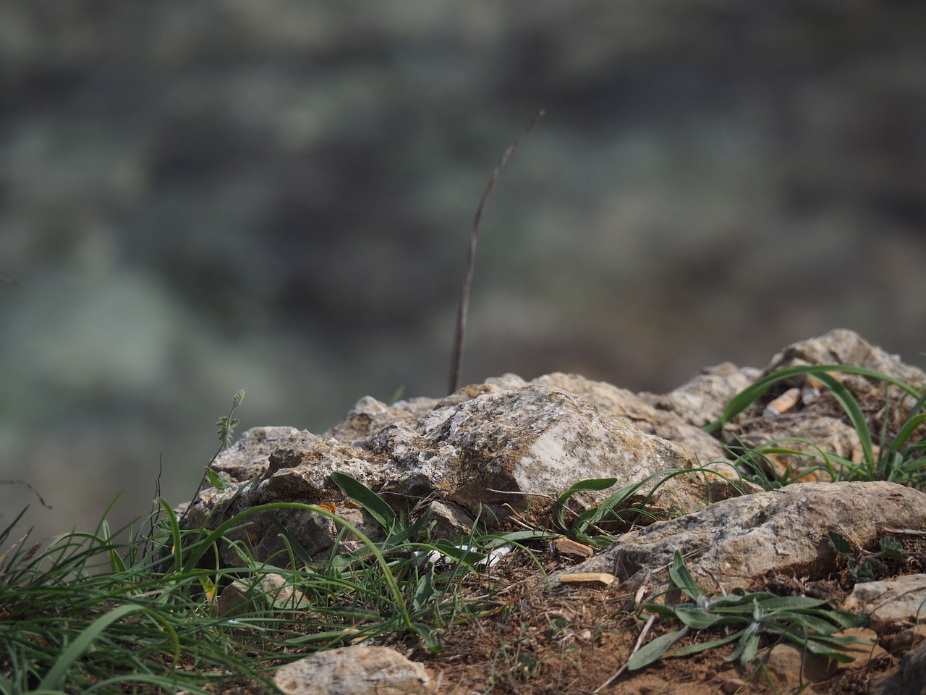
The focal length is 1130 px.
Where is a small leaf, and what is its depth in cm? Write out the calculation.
Position in the image: (579, 489)
Endpoints: (554, 513), (616, 478)
Apparent span = sqrt((616 - 554)**2 + (513 - 478)**2) = 71 px
True span ~ 4.9 cm
Distance from the camera = focal length * true span / apparent span = 1130 * 4.9 / 71 = 78.0 cm
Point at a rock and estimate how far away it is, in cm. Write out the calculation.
Position in the image: (465, 460)
Endpoints: (202, 493), (710, 437)
Apparent span = sqrt((710 - 202)**2 + (493 - 437)**2) = 511 px
True span ~ 37.6 cm
Distance from the camera = focal length * true span / apparent span = 1130 * 37.6 / 511 = 83.1 cm
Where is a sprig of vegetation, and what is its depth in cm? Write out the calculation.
Position in the image: (746, 622)
Endpoints: (644, 606), (864, 625)
Apparent span = sqrt((864 - 644)**2 + (625 - 606)**2) = 221 px
True span ~ 12.7 cm
Distance from the camera = focal length * true span / apparent span = 1130 * 12.7 / 221 = 64.9 cm
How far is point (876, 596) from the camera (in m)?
0.657
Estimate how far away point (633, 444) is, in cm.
84.9
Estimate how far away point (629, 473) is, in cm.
83.0
